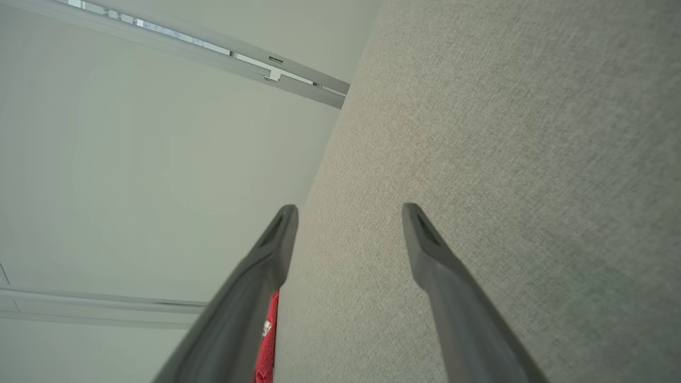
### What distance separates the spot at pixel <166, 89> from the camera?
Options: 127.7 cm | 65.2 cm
65.2 cm

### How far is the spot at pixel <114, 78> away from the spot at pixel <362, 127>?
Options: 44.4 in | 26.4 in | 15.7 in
26.4 in

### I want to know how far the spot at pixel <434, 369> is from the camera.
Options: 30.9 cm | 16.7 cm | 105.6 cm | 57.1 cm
16.7 cm

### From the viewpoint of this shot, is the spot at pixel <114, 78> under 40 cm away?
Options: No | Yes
No

